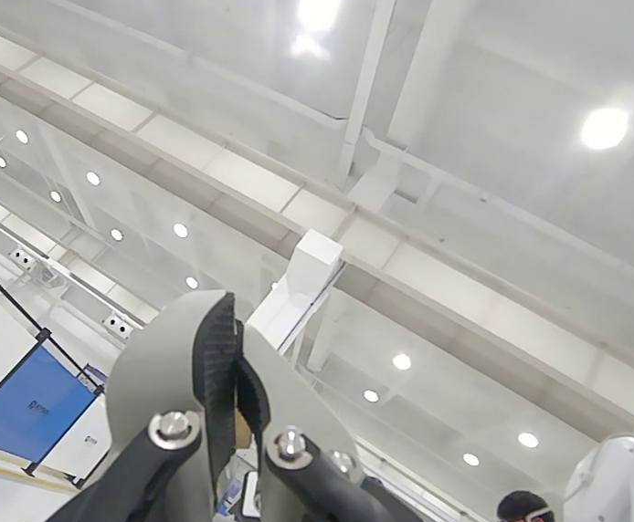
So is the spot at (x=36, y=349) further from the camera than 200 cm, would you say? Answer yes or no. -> Yes
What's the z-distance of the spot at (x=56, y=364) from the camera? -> 349.2 cm
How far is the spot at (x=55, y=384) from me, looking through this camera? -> 359.5 cm
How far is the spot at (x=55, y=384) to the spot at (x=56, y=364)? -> 26.0 cm
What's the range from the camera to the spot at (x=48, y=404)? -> 364.9 cm
